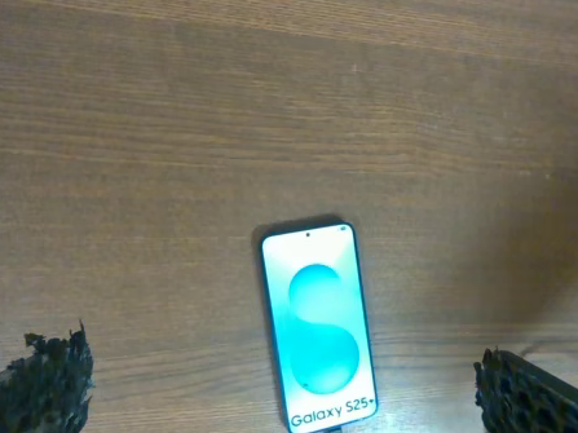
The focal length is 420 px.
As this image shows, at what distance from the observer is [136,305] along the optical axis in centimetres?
29.8

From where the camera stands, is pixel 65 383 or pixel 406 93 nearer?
pixel 65 383

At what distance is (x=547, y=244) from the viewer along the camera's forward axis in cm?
38.4

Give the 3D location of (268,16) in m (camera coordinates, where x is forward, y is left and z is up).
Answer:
(0.322, 0.016, 0.153)

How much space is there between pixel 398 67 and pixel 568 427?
0.324 m

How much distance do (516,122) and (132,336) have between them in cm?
36.9

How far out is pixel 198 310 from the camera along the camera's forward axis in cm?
30.9

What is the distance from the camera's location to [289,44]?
1.070 feet

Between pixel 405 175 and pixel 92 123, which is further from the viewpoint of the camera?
pixel 405 175

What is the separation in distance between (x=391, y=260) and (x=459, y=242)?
0.067 m

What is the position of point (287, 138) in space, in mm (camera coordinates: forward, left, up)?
(326, 1, 60)

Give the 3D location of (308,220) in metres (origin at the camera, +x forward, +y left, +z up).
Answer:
(0.329, -0.015, -0.003)

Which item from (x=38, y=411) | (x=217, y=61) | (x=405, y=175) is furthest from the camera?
(x=405, y=175)

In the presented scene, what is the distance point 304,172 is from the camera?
329 millimetres

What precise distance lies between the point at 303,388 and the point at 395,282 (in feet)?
0.368

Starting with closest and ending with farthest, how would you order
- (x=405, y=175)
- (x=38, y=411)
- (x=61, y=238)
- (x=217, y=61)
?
(x=38, y=411) → (x=61, y=238) → (x=217, y=61) → (x=405, y=175)

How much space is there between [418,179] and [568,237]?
0.549ft

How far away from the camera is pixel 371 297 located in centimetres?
34.1

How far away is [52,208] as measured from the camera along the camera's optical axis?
11.25 inches

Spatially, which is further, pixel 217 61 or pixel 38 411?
pixel 217 61

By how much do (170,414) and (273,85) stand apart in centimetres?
25.6

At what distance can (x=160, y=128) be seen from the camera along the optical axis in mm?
303

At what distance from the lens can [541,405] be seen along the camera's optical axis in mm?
77
